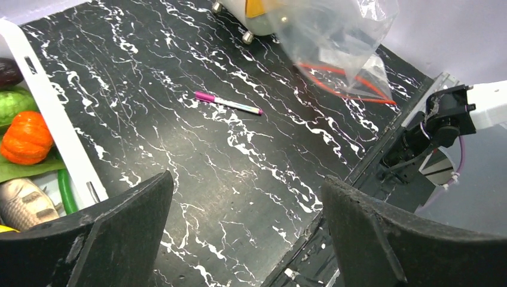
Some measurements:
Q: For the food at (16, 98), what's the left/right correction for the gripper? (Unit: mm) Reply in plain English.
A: It's 355 mm left.
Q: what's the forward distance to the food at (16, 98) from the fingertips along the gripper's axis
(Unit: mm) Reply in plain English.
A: About 222 mm.
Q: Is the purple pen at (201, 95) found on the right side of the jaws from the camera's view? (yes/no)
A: no
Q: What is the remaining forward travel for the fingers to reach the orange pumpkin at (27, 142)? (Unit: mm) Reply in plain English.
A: Around 142 mm forward.
